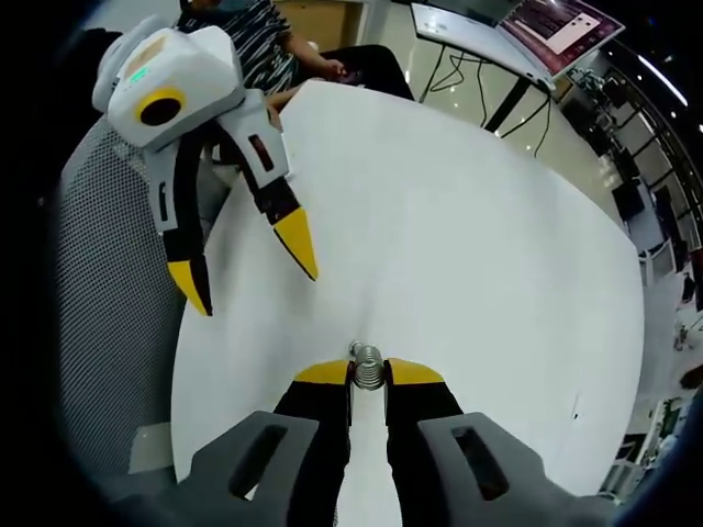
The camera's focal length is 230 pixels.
[INFO] the spot at <347, 212> z-depth (meters): 0.24
[INFO] the spot at <454, 202>–the spot at <462, 159> distance (meters): 0.09
[INFO] the spot at <236, 419> camera distance (meters): 0.16
[INFO] the spot at <215, 356> depth (from camera) (meters): 0.18
